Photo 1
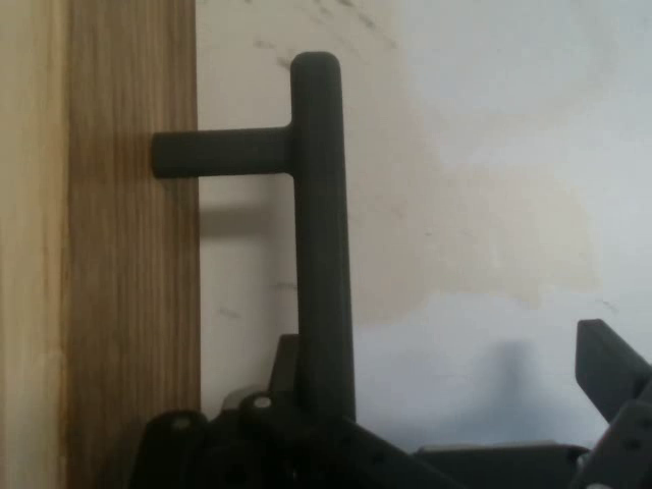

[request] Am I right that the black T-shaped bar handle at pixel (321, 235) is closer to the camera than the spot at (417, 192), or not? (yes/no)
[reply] Yes
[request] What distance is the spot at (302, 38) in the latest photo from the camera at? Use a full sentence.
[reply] The depth of the spot at (302, 38) in the latest photo is 25 centimetres.
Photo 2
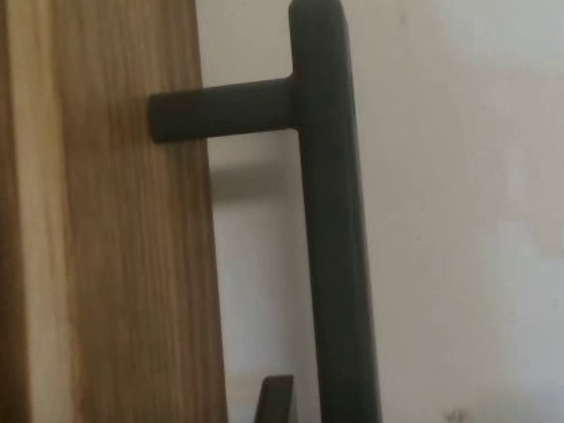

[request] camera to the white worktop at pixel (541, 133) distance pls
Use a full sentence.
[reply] The distance between the lens and the white worktop at pixel (541, 133) is 27 centimetres.
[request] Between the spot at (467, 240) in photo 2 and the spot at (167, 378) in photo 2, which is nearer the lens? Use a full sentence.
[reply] From the camera's viewpoint, the closer of the spot at (167, 378) in photo 2 and the spot at (467, 240) in photo 2 is the spot at (167, 378) in photo 2.
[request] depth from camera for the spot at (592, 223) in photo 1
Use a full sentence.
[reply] The spot at (592, 223) in photo 1 lies at roughly 24 centimetres from the camera.
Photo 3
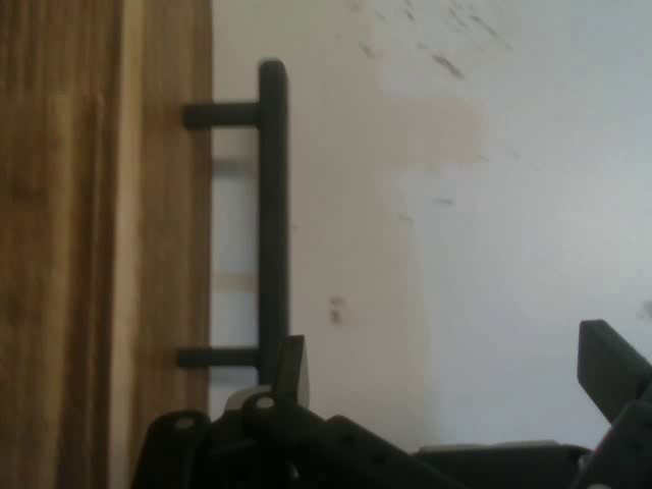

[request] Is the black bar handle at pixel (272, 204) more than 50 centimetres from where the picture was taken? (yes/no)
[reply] No
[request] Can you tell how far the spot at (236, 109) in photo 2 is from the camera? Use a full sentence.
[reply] In camera coordinates, the spot at (236, 109) in photo 2 has a depth of 22 centimetres.
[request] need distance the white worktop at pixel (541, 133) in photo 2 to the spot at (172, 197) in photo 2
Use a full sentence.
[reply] Measured point to point, the white worktop at pixel (541, 133) in photo 2 and the spot at (172, 197) in photo 2 are 12 centimetres apart.
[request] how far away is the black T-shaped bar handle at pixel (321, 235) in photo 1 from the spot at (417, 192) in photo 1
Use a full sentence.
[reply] A string stretched from the spot at (417, 192) in photo 1 to the black T-shaped bar handle at pixel (321, 235) in photo 1 would measure 10 centimetres.
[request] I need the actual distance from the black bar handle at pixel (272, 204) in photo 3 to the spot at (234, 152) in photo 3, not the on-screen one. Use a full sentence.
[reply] The distance of the black bar handle at pixel (272, 204) in photo 3 from the spot at (234, 152) in photo 3 is about 8 centimetres.
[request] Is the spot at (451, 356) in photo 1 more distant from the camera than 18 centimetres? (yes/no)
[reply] Yes
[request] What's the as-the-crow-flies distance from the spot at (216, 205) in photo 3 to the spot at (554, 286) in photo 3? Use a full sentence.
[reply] The real-world distance between the spot at (216, 205) in photo 3 and the spot at (554, 286) in photo 3 is approximately 21 centimetres.
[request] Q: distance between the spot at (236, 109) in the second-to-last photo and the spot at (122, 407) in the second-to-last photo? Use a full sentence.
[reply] The real-world distance between the spot at (236, 109) in the second-to-last photo and the spot at (122, 407) in the second-to-last photo is approximately 8 centimetres.
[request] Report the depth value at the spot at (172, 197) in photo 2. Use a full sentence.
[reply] The spot at (172, 197) in photo 2 lies at roughly 24 centimetres from the camera.
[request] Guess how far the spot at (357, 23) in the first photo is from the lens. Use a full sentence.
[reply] The camera sees the spot at (357, 23) in the first photo at a depth of 25 centimetres.
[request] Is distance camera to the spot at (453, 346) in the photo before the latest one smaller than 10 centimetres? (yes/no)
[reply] No
